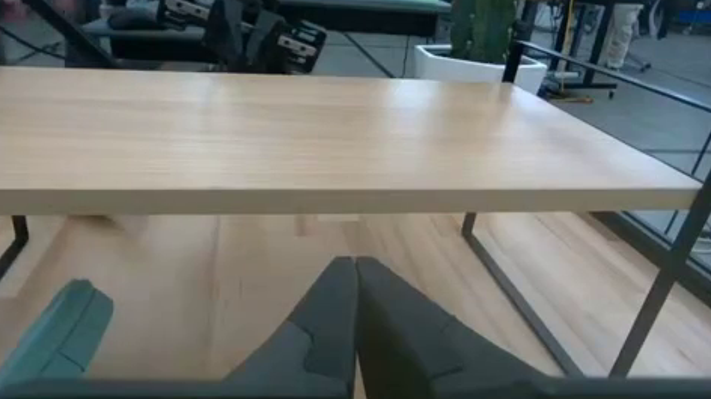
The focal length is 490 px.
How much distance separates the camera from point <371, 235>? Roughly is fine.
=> Point <371, 235> sits about 45cm away.
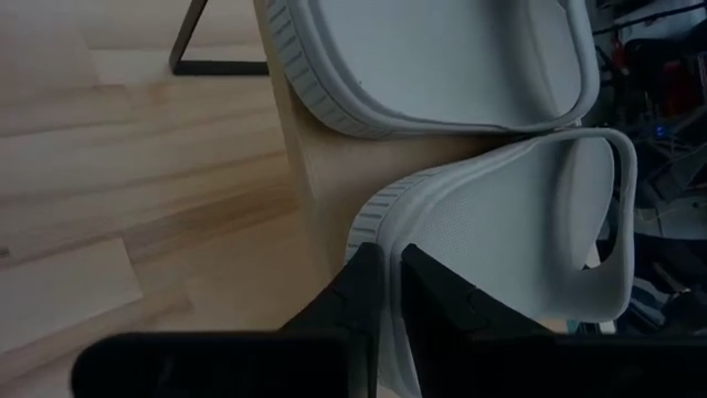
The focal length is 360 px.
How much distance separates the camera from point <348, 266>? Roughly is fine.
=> Point <348, 266> sits about 9cm away.
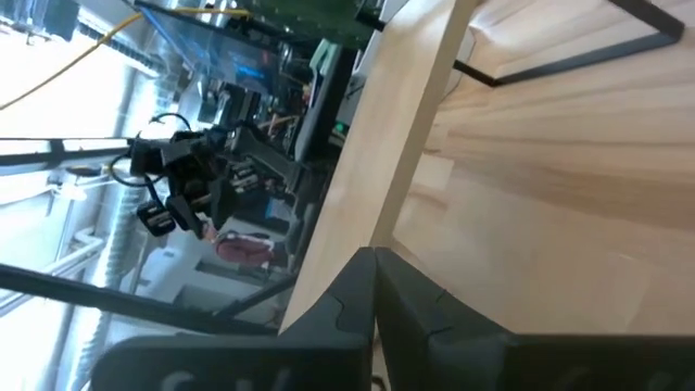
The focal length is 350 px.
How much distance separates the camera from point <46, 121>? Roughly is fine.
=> Point <46, 121> sits about 275cm away.
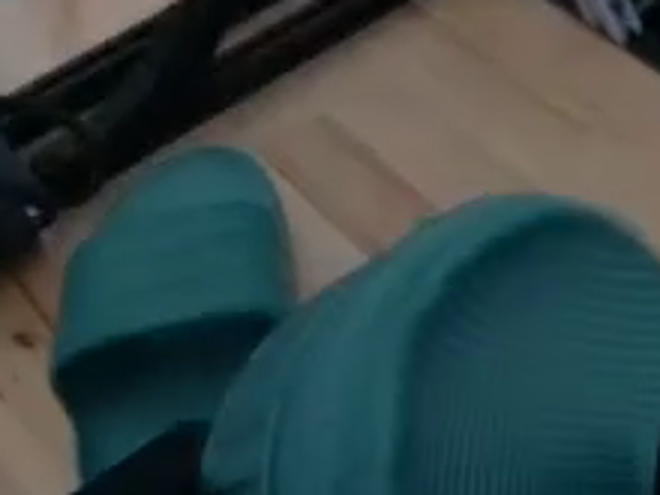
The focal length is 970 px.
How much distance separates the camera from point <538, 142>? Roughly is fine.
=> Point <538, 142> sits about 50cm away.
